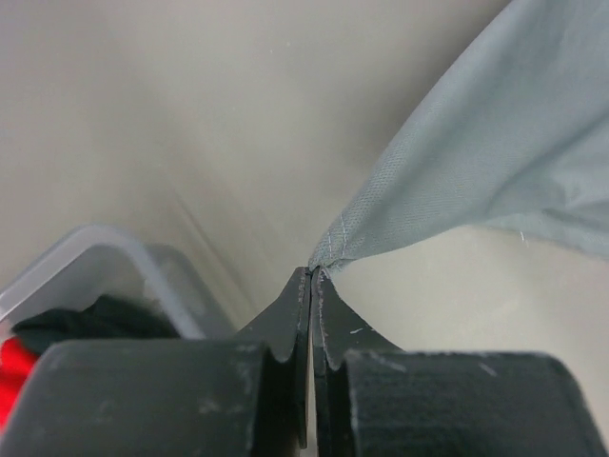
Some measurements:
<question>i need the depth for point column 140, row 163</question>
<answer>It's roughly 32.2 cm from the lens.</answer>
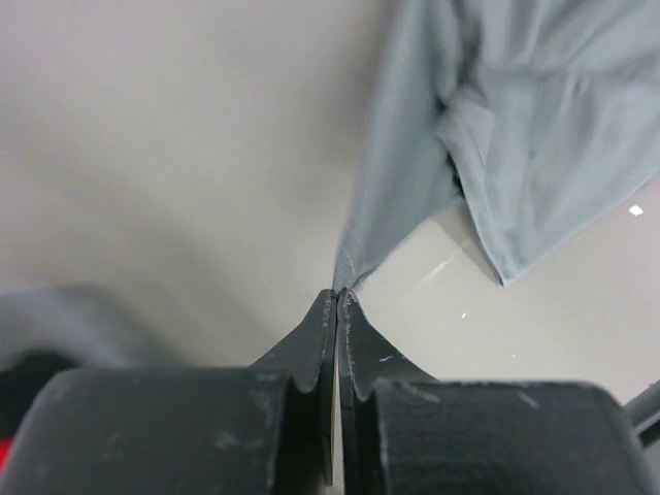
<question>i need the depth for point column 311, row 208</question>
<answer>It's roughly 30.5 cm from the lens.</answer>
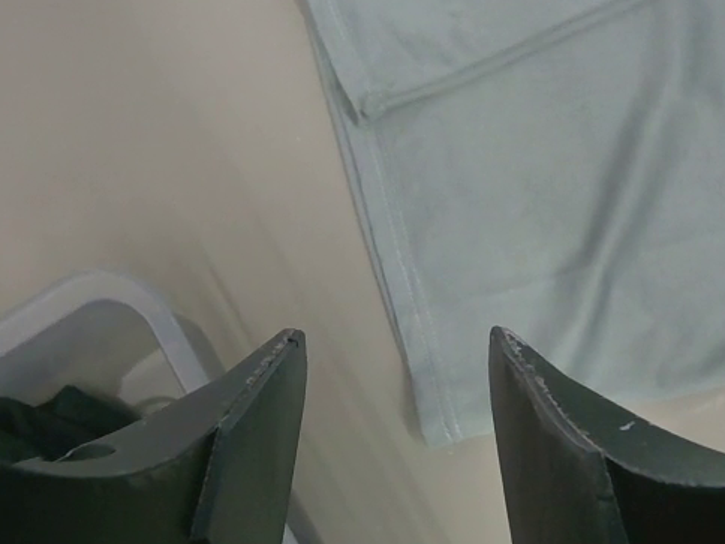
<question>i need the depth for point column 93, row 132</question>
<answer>It's roughly 37.8 cm from the lens.</answer>
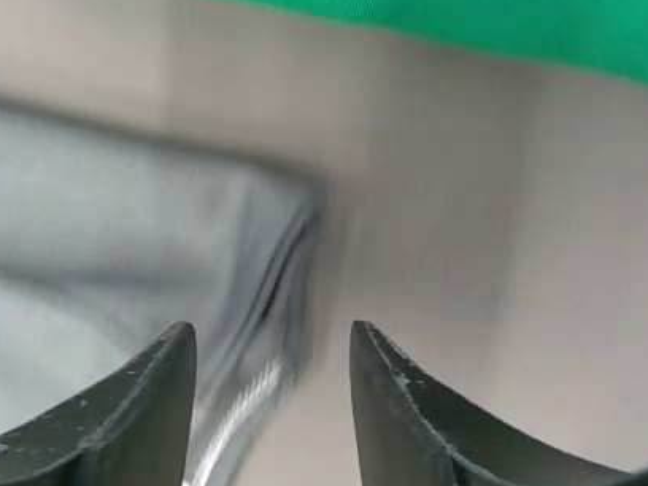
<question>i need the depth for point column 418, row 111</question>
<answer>It's roughly 15.9 cm from the lens.</answer>
